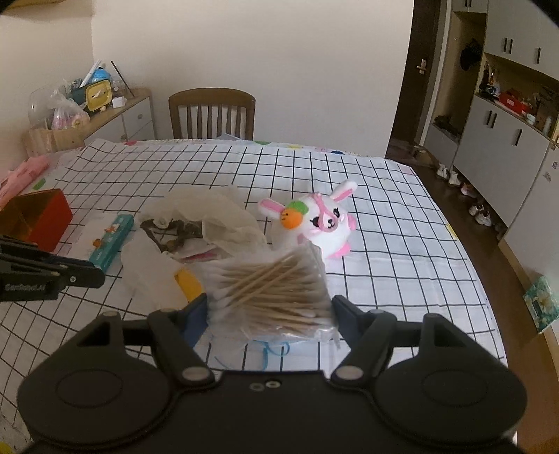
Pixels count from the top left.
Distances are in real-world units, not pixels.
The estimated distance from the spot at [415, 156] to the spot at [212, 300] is 2946 millimeters.
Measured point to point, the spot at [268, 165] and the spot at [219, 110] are 759 millimeters apart.
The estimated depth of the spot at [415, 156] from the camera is 2444 millimeters.
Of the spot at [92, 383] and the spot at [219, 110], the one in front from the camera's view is the spot at [92, 383].
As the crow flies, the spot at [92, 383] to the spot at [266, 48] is 1291 millimeters.
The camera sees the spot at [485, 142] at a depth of 1579 millimeters.
